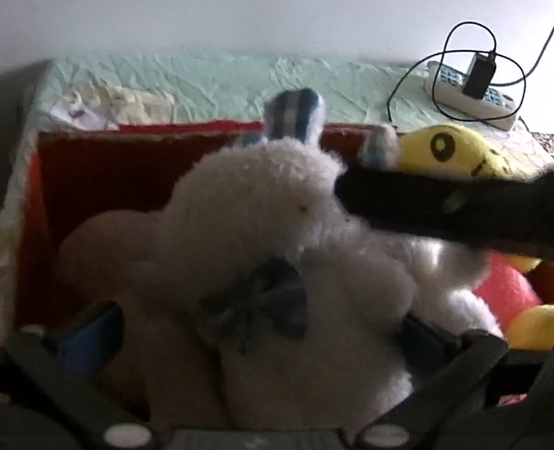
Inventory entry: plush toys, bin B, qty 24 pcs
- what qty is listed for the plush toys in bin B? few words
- 24 pcs
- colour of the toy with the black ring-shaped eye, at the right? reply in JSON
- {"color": "yellow"}
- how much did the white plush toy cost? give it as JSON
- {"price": null, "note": "can't tell from the photo"}
- distance from the green sheet seen at 221,84 to the spot seen at 292,244? Roughly is fine.
- About 46 cm.
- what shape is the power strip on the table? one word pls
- Rectangular
- Is it more than 20 cm from the camera to the red box seen at 103,173?
- Yep.
